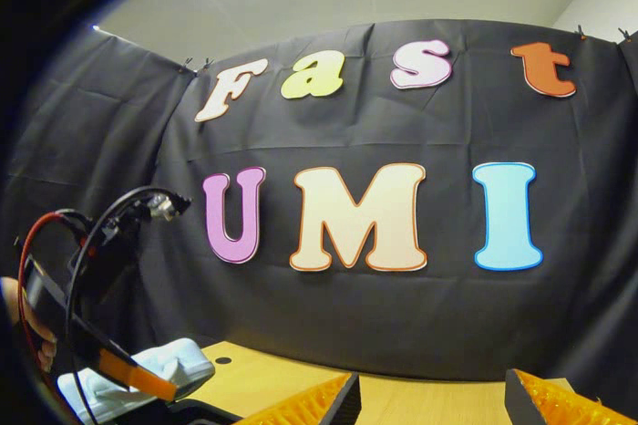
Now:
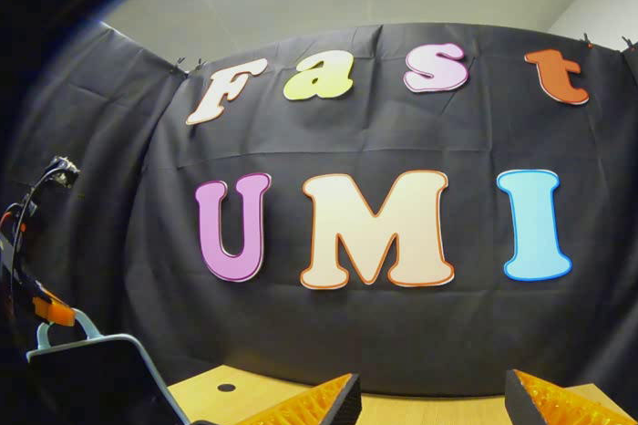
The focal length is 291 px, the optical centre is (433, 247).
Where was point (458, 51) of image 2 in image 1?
[444, 47]
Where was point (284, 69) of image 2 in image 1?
[283, 69]
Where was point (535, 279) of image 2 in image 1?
[505, 269]
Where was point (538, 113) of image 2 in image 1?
[520, 106]
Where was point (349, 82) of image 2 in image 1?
[339, 81]
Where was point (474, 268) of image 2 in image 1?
[446, 256]
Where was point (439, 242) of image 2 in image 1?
[414, 230]
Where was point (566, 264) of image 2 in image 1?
[537, 256]
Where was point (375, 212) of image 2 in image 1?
[356, 202]
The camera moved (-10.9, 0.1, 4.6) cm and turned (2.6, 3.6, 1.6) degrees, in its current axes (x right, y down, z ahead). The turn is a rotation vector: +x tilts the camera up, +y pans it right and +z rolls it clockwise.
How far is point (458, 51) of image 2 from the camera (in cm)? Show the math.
In image 1: (444, 47)
Lens distortion: too large to triangulate
Depth: about 72.0 cm
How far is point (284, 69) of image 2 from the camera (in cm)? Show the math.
In image 1: (283, 69)
Lens distortion: too large to triangulate
Depth: about 70.0 cm
